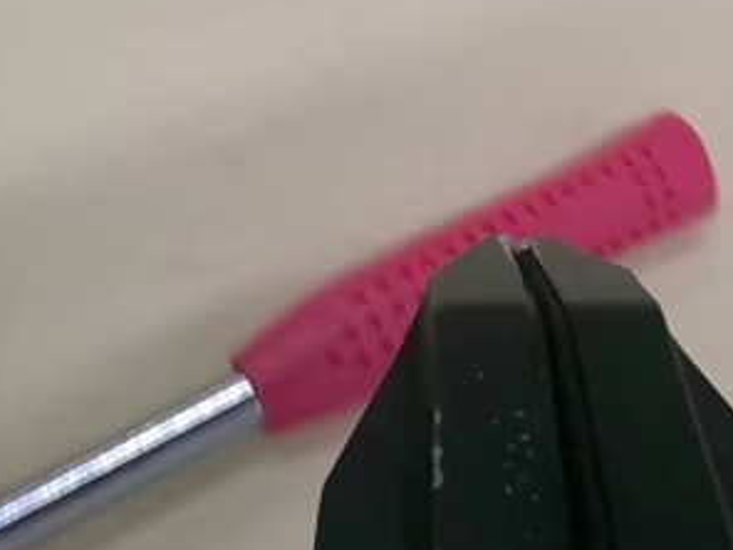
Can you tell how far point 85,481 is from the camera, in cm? Roughly 15.0 cm
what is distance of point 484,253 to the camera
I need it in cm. Roughly 9.0 cm
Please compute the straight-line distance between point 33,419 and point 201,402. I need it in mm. Roughly 25 mm
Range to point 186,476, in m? Roughly 0.156 m
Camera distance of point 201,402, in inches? Roughly 6.2 in
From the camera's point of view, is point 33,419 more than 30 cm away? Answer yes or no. No
